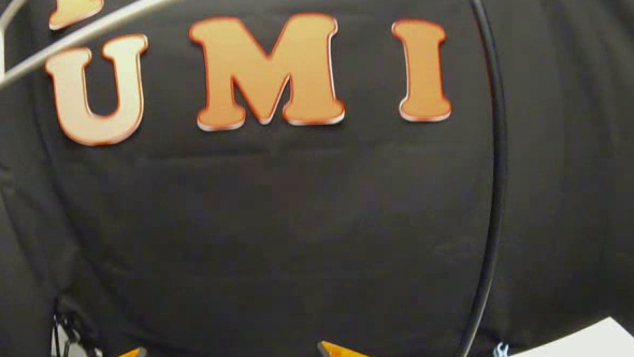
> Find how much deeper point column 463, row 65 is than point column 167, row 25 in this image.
160 millimetres.
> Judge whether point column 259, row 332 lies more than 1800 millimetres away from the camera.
No.
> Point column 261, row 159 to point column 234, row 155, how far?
71 millimetres.
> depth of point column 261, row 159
876 millimetres.
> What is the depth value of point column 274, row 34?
839 millimetres.
